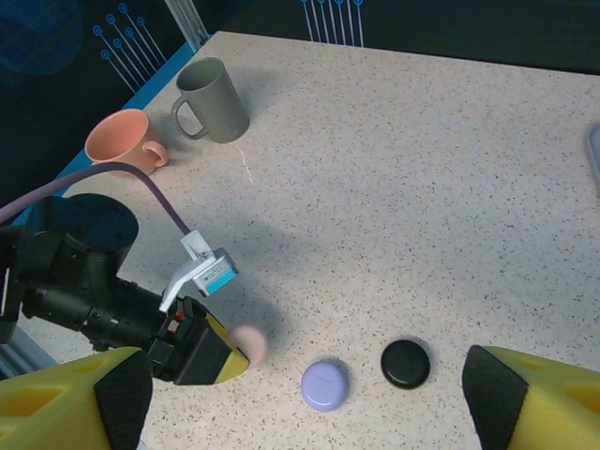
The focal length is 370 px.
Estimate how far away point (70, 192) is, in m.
0.678
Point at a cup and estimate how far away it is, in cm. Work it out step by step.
Pixel: (228, 114)
Edge pixels: (187, 67), (222, 142)
Span in pixels = √((222 - 187)² + (142 - 67)²) = 83 px
True span ≈ 12.9 cm
Distance from the camera = focal length × true span / span in pixels = 370 × 12.9 / 83 = 57.5 cm
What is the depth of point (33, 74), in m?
0.646
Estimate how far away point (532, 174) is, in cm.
46.0
